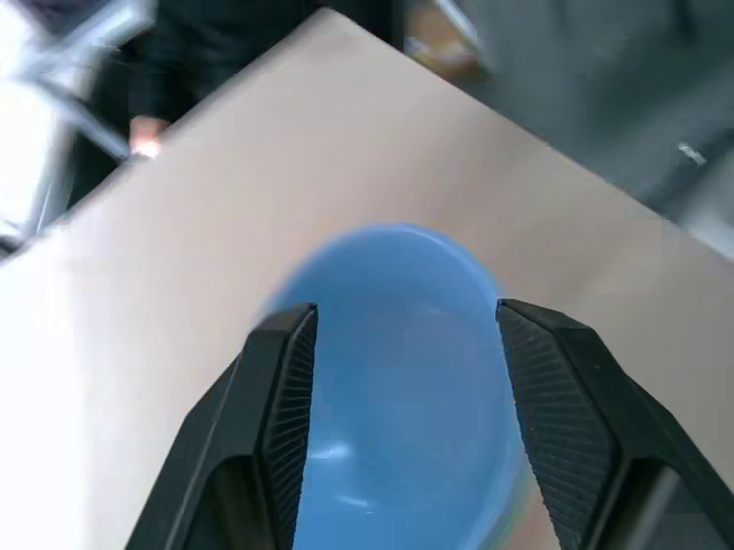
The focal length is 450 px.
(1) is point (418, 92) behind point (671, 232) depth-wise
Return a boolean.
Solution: true
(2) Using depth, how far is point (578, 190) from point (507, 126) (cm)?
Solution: 6.6 cm
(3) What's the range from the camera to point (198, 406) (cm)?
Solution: That's 6.8 cm.
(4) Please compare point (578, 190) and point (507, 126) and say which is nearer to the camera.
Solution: Point (578, 190) is nearer the lens.
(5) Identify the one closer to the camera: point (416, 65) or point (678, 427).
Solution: Should be point (678, 427).
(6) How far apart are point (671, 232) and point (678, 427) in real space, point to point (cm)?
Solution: 16.6 cm or so.
